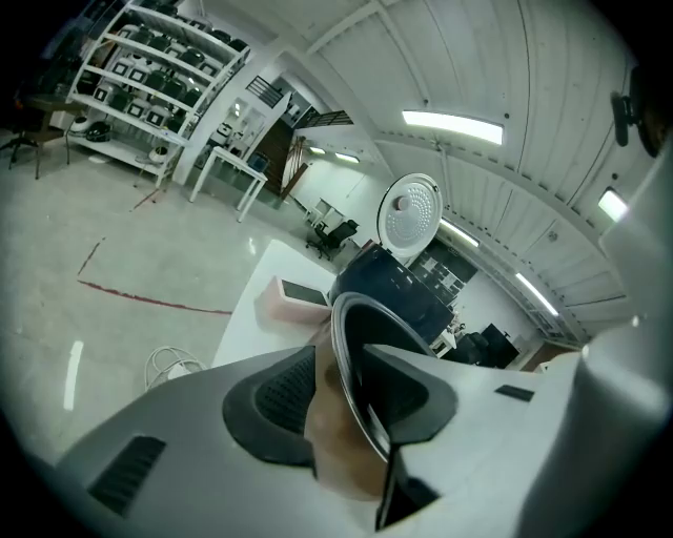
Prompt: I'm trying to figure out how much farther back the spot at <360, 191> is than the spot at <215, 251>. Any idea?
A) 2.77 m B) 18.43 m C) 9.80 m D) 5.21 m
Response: A)

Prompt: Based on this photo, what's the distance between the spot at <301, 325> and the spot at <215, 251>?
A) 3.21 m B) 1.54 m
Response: B)

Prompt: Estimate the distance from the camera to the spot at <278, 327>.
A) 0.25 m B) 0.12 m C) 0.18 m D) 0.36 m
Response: A)

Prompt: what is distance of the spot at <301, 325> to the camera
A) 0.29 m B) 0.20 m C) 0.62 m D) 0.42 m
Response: A)

